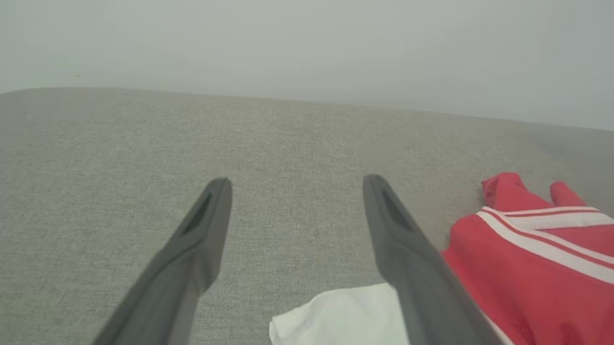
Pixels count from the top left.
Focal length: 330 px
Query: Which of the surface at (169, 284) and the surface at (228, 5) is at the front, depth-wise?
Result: The surface at (169, 284).
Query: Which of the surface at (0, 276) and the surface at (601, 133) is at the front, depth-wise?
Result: The surface at (0, 276).
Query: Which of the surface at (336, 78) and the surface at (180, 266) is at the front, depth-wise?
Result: The surface at (180, 266).
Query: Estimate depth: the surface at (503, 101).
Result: 66.2cm.
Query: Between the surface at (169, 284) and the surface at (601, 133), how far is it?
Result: 65.8cm.
